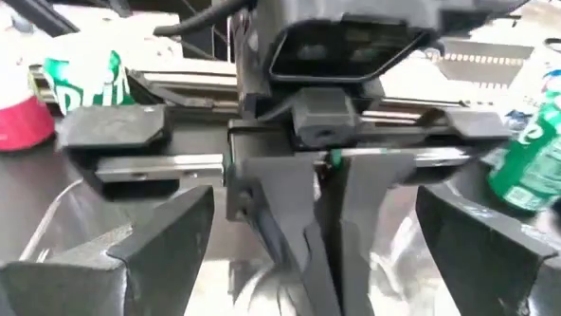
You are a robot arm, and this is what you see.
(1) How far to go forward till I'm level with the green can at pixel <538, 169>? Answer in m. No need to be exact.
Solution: 0.19 meters
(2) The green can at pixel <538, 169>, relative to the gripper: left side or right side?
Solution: Right
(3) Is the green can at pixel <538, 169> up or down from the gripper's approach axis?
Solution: Down
